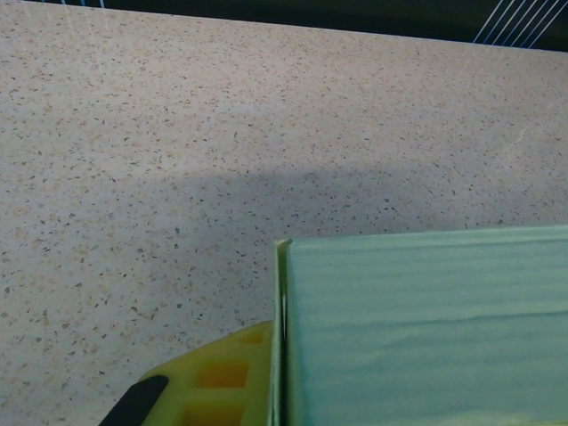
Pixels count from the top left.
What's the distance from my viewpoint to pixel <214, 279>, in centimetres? Around 22.4 centimetres.
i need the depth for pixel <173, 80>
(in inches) About 12.4 inches.
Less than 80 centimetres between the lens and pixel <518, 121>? Yes
